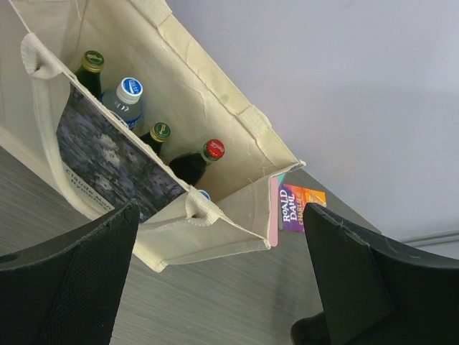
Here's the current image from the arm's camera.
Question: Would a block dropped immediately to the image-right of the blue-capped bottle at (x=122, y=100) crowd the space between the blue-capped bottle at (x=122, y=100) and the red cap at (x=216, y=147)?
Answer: yes

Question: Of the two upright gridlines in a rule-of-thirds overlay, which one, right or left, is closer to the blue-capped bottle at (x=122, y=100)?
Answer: left

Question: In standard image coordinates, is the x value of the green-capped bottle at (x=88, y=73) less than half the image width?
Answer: yes

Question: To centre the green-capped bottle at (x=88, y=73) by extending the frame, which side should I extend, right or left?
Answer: left

